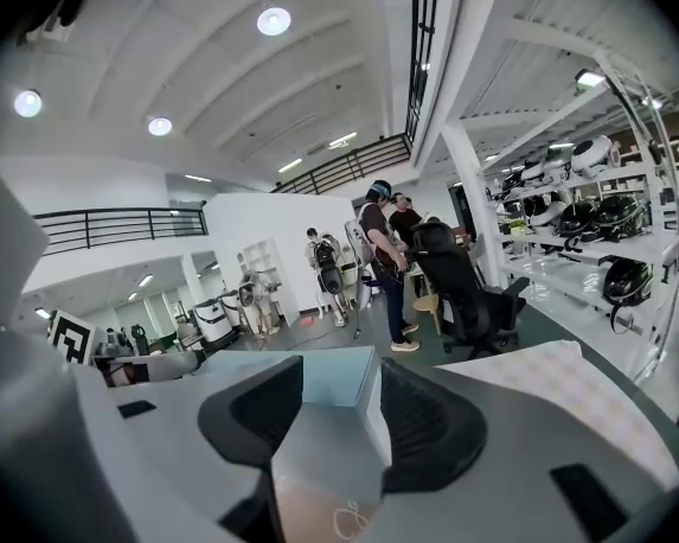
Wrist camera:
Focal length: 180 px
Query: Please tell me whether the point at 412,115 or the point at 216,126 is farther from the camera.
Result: the point at 216,126
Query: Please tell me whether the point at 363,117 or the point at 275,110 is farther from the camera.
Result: the point at 363,117
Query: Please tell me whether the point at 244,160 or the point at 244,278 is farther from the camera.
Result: the point at 244,160
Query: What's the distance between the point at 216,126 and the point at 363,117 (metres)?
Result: 5.28m
